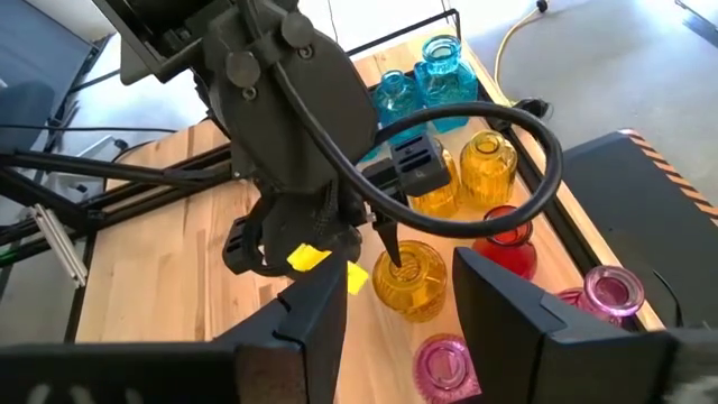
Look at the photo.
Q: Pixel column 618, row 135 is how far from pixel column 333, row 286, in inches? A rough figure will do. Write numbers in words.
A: Sixty-six inches
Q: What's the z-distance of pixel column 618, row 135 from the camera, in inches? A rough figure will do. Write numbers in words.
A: Fifty-five inches
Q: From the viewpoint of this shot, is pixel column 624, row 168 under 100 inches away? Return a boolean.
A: True
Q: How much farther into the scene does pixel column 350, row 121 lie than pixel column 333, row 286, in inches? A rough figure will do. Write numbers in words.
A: Three inches
